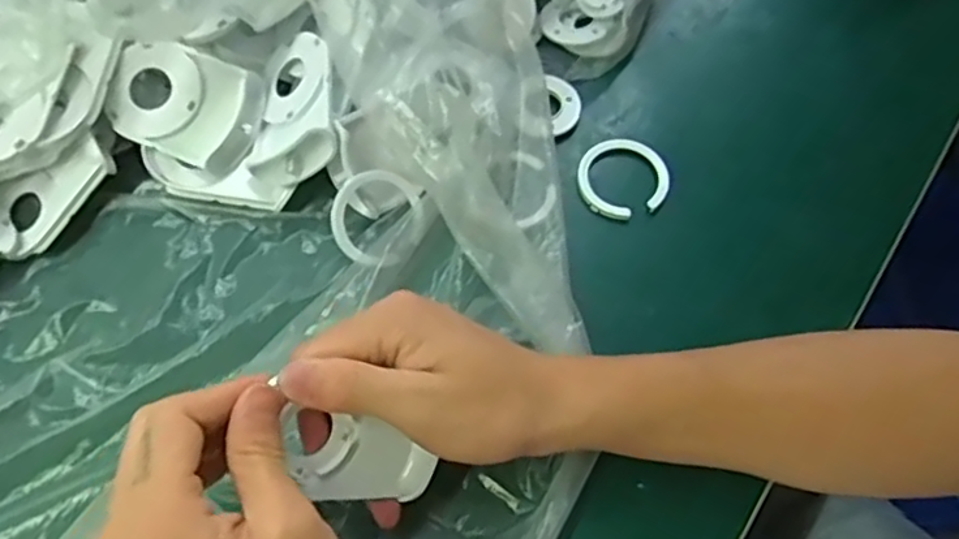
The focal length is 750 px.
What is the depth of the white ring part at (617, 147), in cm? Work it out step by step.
Edges: (576, 178), (670, 178)
True size ≈ 5.4 cm
Apparent size = 670 - 576 = 94 px
Distance from the camera = focal length * true size / apparent size = 750 * 5.4 / 94 = 43.1 cm
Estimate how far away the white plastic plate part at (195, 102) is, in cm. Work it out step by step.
Edges: (113, 77), (257, 135)
True size ≈ 8.3 cm
Apparent size = sqrt((257 - 113)^2 + (135 - 77)^2) = 155 px
Distance from the camera = focal length * true size / apparent size = 750 * 8.3 / 155 = 40.2 cm
